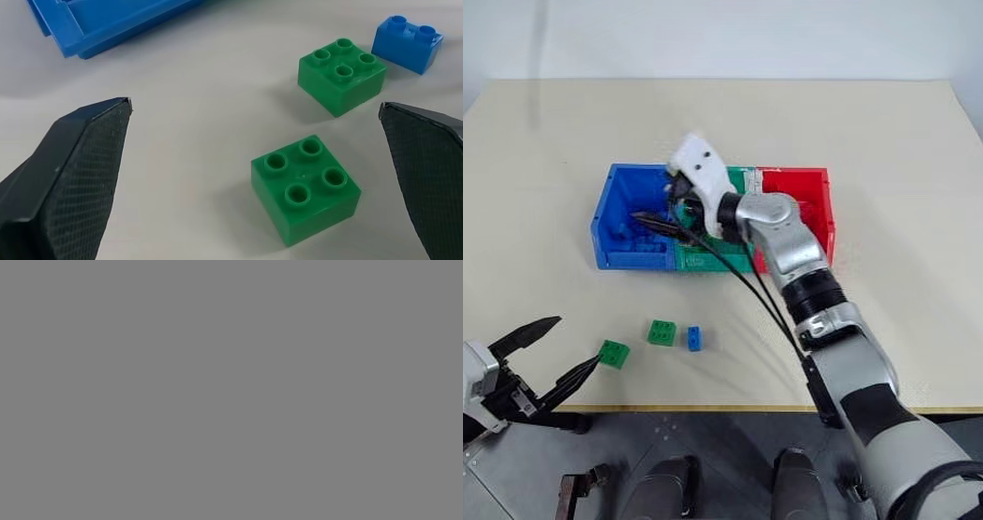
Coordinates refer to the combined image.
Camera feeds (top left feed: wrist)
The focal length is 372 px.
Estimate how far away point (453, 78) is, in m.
0.193
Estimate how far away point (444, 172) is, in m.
0.074
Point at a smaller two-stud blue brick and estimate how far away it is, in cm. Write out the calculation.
Location: (410, 41)
Edge pixels: (377, 30), (435, 55)
Apparent size = √((435 - 377)² + (55 - 30)²) = 63 px
Real size ≈ 3.3 cm
Depth = focal length · real size / apparent size = 372 · 3.3 / 63 = 19.5 cm
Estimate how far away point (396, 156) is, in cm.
9.5
